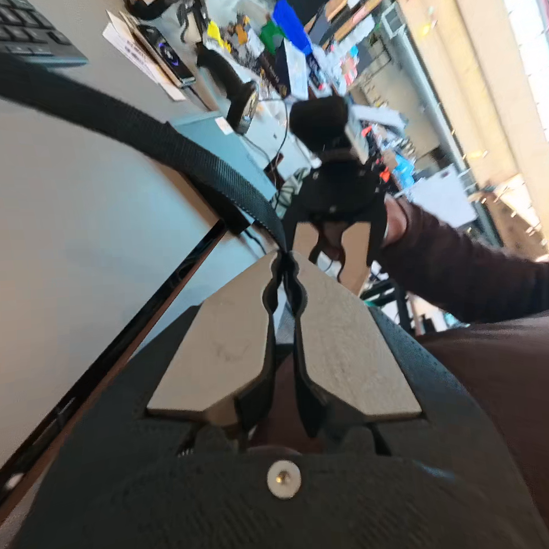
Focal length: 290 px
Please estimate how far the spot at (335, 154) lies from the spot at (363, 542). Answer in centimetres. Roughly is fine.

My estimate is 26 cm.

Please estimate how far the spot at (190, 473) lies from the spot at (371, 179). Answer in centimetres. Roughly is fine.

My estimate is 26 cm.

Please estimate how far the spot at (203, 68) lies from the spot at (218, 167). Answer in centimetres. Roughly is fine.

My estimate is 72 cm.

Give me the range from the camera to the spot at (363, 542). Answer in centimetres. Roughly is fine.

Maybe 4 cm.

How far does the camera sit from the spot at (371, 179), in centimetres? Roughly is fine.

Depth: 26 cm.

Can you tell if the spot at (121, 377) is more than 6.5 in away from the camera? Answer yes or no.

no

